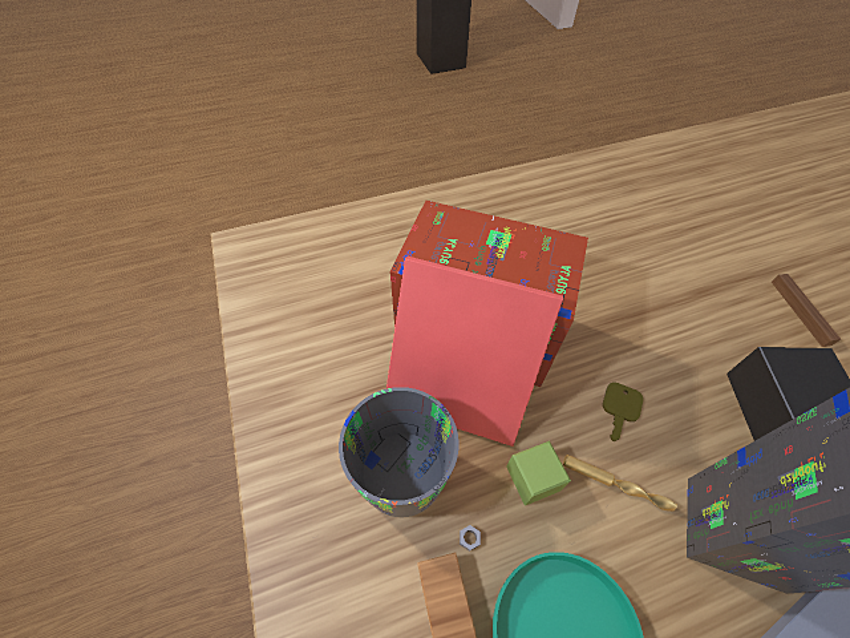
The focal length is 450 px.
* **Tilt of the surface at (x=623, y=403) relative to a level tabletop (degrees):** 0
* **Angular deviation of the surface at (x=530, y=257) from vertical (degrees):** 90
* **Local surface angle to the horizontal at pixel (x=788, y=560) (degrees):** 90
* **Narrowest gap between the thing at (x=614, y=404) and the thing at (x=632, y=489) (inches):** 1.0
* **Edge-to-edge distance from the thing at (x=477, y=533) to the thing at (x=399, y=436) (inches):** 1.0
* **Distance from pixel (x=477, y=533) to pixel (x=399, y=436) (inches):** 3.3
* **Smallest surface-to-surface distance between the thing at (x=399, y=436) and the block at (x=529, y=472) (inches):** 1.6
